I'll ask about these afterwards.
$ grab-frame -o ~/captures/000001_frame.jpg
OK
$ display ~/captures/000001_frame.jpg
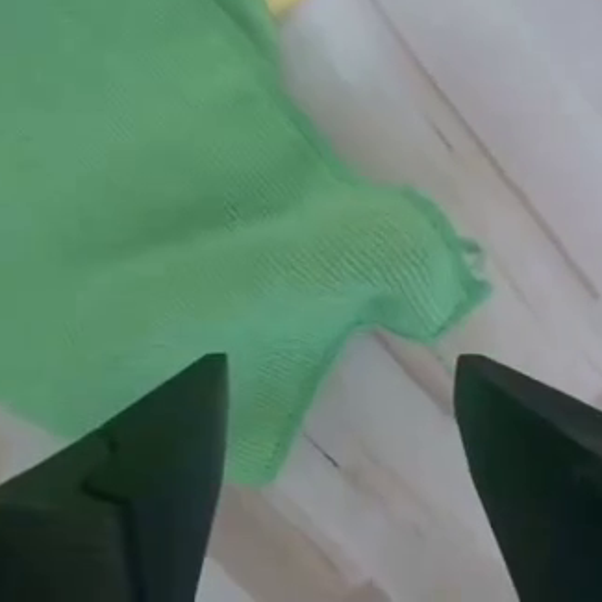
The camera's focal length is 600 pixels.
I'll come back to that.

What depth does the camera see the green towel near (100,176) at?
approx. 8.1 in
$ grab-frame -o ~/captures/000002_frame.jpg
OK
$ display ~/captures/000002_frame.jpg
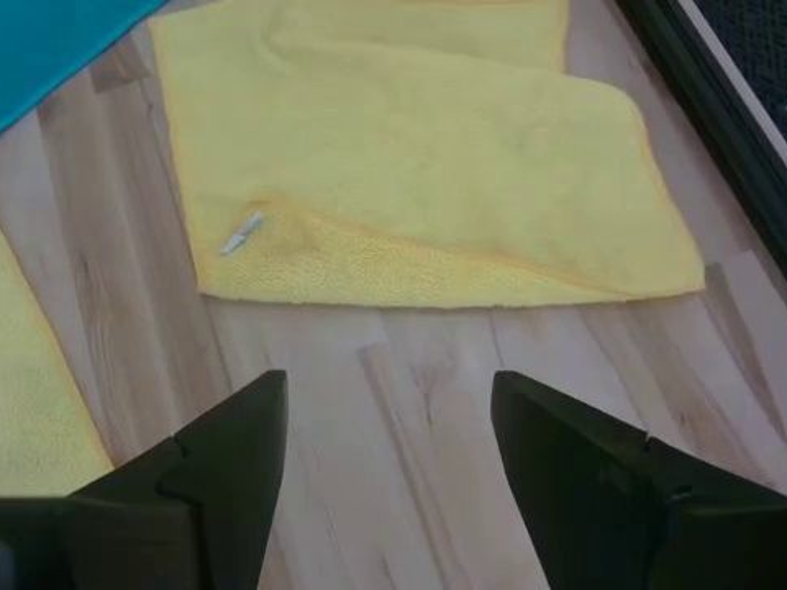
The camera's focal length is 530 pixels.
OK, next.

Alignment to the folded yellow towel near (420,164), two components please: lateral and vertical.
right 1.6 in, up 0.7 in
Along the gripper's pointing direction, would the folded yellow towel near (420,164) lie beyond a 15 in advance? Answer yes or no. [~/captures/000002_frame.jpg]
no
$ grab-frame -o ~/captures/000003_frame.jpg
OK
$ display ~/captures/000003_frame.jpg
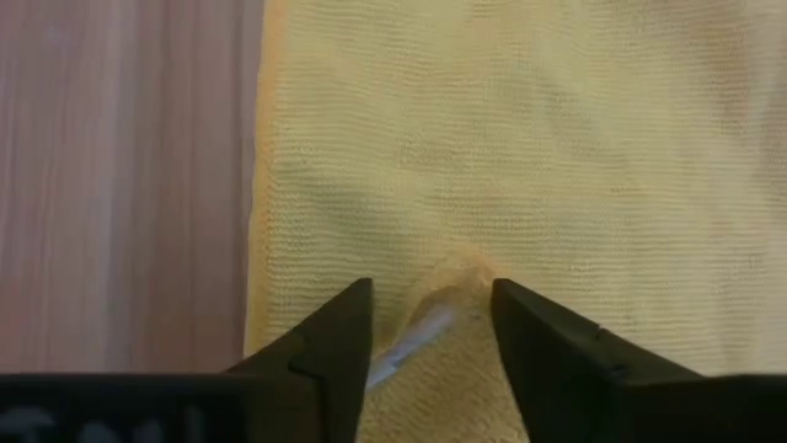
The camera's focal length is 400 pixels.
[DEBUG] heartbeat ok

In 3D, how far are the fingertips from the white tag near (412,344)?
approx. 0.6 in
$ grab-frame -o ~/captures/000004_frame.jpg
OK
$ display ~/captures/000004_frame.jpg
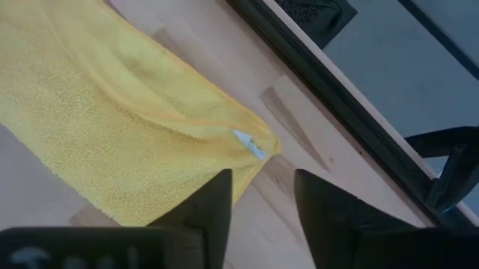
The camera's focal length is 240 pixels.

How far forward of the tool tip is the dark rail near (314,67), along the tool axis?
approx. 6.2 in
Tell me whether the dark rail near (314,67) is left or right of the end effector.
right
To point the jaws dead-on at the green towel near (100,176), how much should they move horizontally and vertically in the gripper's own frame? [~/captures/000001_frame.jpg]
left 2.9 in, up 0.6 in
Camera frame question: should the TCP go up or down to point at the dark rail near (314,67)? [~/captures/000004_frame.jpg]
up
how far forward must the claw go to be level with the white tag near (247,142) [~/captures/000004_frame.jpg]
approx. 4.4 in
